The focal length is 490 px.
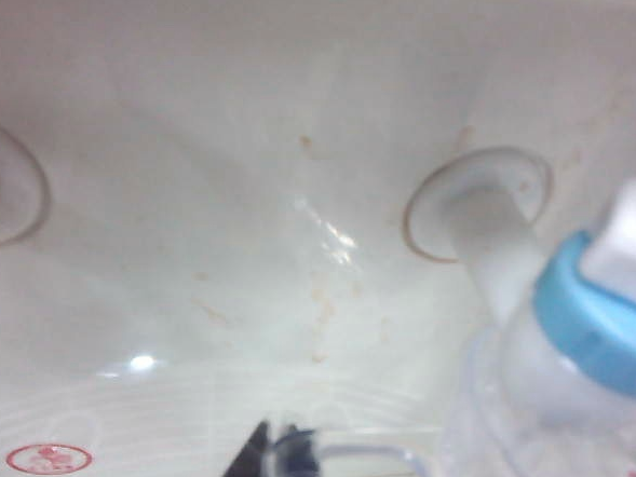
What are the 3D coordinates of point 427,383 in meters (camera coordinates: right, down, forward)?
(0.037, 0.049, 0.167)

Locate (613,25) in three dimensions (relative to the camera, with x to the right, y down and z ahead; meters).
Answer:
(0.050, -0.036, 0.083)

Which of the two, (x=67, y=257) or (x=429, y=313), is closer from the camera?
(x=67, y=257)

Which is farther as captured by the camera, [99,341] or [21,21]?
[99,341]

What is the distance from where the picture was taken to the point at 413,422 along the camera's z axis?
0.615ft

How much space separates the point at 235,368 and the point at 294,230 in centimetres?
5.6

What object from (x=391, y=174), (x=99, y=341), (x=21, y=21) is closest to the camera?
(x=21, y=21)

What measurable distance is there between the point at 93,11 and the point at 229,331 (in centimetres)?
8.1

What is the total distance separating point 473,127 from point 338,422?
0.409ft

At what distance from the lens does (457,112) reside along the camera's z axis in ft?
0.298

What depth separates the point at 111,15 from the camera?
0.071m

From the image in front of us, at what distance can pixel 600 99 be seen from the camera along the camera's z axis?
0.094 m

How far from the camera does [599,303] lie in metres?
0.062

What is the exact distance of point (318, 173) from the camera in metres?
0.096

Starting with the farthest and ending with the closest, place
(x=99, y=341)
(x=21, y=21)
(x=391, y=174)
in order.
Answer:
(x=99, y=341) > (x=391, y=174) > (x=21, y=21)

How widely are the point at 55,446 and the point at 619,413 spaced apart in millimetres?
160

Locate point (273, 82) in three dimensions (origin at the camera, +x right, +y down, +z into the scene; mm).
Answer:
(-7, -26, 81)

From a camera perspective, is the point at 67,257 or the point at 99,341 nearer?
the point at 67,257

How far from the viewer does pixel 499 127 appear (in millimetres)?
94

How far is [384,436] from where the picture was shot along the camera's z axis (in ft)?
0.629

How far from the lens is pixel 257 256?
0.109 m

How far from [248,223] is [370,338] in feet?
0.189
